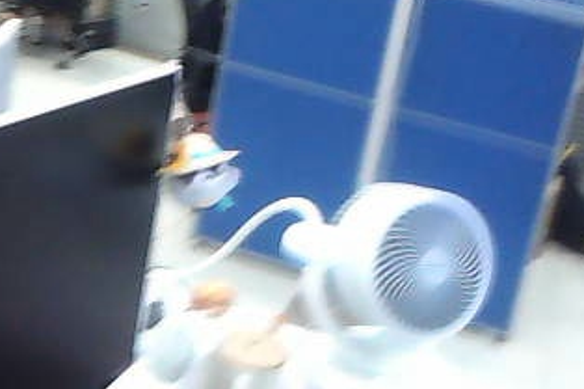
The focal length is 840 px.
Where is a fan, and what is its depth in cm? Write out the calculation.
Pixel: (397, 274)
Endpoints: (316, 324), (486, 293)
Span in the image = √((486 - 316)² + (324 - 293)²) = 173 px
True span ≈ 23.8 cm
Distance = focal length × true span / span in the image = 840 × 23.8 / 173 = 115.6 cm
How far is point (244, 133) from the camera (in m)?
2.922
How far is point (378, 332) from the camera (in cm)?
110.2
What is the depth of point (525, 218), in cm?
281.5
